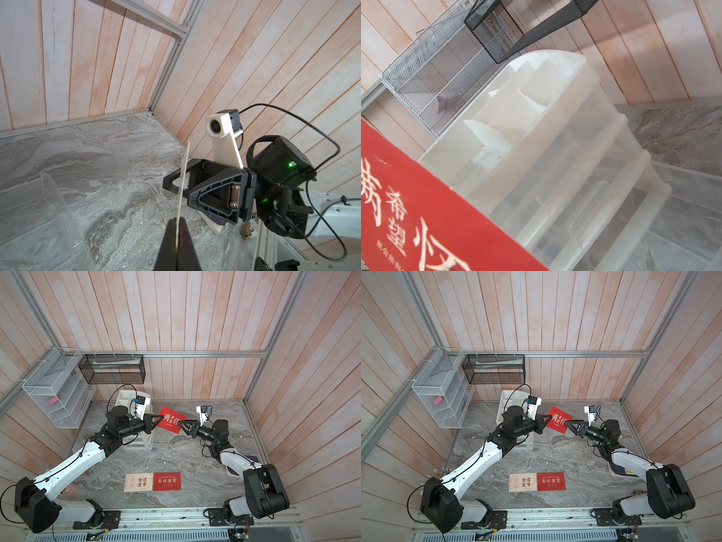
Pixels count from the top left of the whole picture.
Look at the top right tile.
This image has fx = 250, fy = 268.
Q: What is the depth value of the surface at (x=378, y=266)? (in cm)
A: 11.4
Q: Is it more than 20 centimeters from the camera to the surface at (x=595, y=115)? True or false?
A: True
Q: Which of the surface at (x=543, y=211) or the surface at (x=481, y=148) is the shorter distance from the camera?
A: surface at (x=543, y=211)
Q: What distance is the surface at (x=704, y=10) from the camera at? (in cm)
A: 46.4
Q: From the camera's point of view, is the surface at (x=599, y=113) or the surface at (x=657, y=219) farther away?
A: surface at (x=657, y=219)
